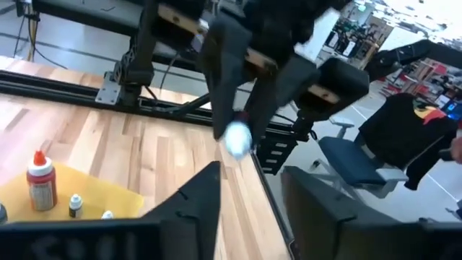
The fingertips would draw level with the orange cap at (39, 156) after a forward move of 207 millimeters.
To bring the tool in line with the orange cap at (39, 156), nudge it left.
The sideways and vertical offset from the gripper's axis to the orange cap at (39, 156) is 293 millimeters to the left and 92 millimeters down.
